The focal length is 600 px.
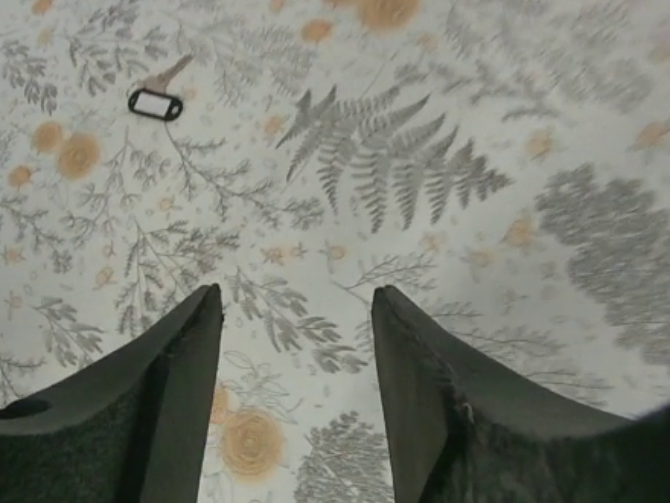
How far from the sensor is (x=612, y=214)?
0.35 m

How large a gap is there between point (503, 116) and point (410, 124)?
0.193 feet

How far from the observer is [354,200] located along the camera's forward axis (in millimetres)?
390

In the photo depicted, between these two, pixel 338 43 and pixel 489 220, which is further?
pixel 338 43

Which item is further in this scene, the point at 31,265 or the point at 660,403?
the point at 31,265

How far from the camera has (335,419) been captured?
353 millimetres

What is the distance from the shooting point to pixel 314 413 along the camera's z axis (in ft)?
1.17

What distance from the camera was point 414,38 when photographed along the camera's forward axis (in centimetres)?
41.3

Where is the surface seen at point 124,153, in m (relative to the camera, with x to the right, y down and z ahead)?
(-0.162, -0.075, 0.447)

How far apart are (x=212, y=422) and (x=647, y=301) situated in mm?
260

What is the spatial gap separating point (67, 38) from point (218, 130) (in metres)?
0.19

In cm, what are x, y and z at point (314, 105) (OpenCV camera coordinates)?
(-1.5, -10.3, 41.7)

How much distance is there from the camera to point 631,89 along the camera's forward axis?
0.37 metres

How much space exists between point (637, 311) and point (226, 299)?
0.24 m

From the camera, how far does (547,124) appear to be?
373 mm

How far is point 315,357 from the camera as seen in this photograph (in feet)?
1.20

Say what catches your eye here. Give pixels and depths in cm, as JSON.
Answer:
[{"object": "table", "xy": [539, 34], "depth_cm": 39.2}]
